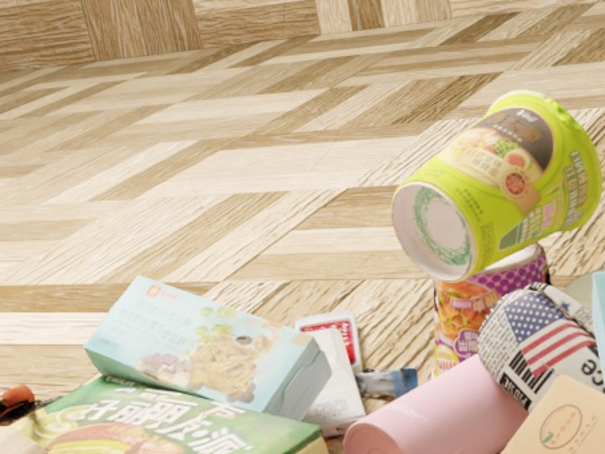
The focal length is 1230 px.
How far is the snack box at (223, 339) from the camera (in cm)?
89.3
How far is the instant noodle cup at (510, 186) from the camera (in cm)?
87.1
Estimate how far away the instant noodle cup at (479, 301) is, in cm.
93.4
